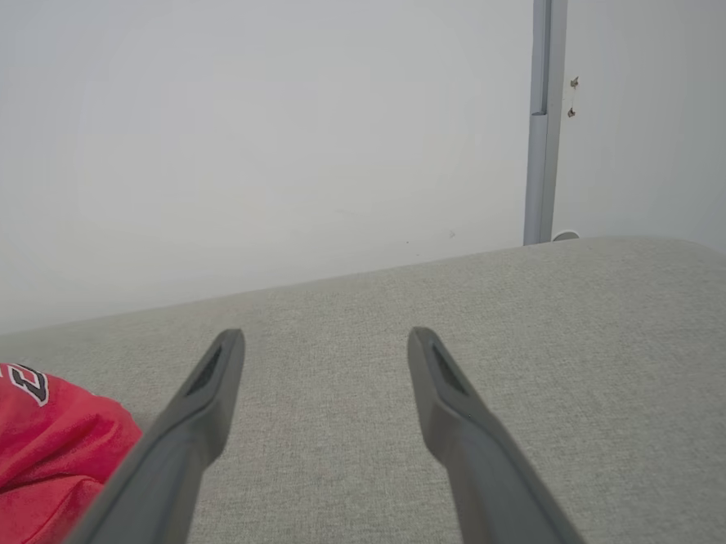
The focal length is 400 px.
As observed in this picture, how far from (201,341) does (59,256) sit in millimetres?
376

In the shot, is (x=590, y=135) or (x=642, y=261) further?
(x=590, y=135)

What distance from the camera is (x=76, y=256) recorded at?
0.557 m

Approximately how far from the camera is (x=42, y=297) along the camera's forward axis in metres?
0.584

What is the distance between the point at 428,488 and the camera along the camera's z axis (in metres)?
0.217

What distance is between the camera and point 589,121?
603 mm

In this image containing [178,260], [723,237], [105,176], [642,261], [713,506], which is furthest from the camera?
[723,237]

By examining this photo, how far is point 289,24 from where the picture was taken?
0.453 metres

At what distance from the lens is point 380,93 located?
50.1cm

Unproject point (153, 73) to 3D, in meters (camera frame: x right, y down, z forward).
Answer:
(-0.253, -0.241, 0.458)

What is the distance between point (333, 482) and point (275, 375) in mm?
100

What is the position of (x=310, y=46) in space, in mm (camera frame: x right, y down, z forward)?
(-62, -265, 466)

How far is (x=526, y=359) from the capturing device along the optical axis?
290 millimetres

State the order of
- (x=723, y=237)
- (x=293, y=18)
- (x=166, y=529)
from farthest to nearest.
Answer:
(x=723, y=237), (x=293, y=18), (x=166, y=529)

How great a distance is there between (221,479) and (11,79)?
543mm

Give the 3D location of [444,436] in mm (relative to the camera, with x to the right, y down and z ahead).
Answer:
(16, 34, 84)

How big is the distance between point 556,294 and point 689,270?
0.421ft

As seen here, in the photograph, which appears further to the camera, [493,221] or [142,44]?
[493,221]

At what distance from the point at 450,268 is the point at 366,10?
0.308m

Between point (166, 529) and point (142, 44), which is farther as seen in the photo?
point (142, 44)

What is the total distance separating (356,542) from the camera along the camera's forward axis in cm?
19.8

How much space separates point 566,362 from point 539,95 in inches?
17.12

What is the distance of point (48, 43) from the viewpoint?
42.6cm
